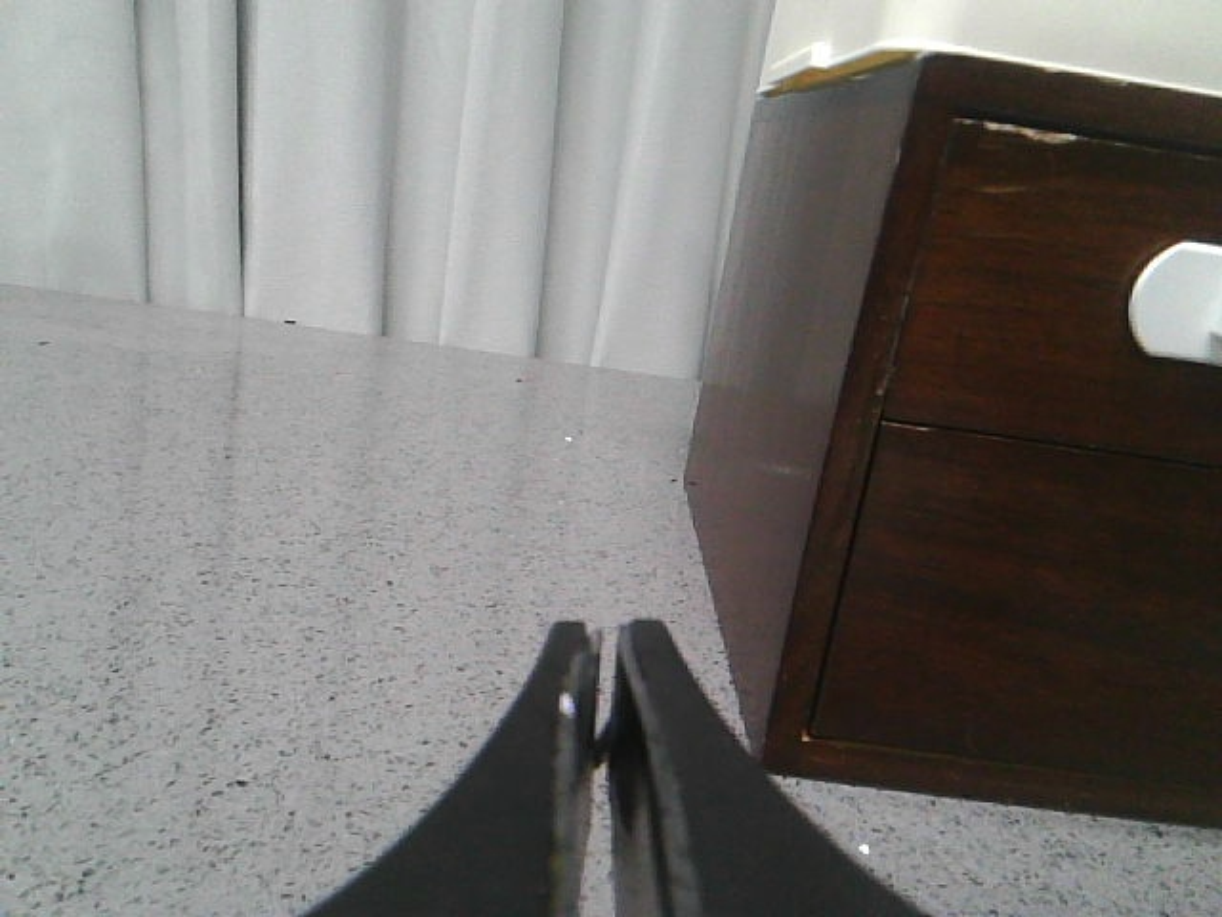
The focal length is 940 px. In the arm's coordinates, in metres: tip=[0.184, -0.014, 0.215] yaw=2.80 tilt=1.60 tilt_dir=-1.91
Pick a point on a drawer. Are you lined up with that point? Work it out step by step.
Drawer: pixel (1045, 224)
Going straight down, the gripper lands: below the image
Offset right in the image ≈ 0.105 m
Offset up in the image ≈ 0.143 m
Image right, in the arm's axes = (cos(yaw), sin(yaw)) = (cos(2.80), sin(2.80)) = (-0.942, 0.335)
Image up, in the arm's axes = (-sin(yaw), cos(yaw)) = (-0.335, -0.942)
Move = offset right · image right + offset up · image up = 0.105 · (-0.942, 0.335) + 0.143 · (-0.335, -0.942) = (-0.147, -0.100) m
Goal = tip + move = (0.184, -0.014) + (-0.147, -0.100) = (0.037, -0.114) m
Length of the move = √((-0.147)² + (-0.100)²) = 0.178 m
Lined up (within 0.02 m)? 0.178 ≥ 0.02, so no
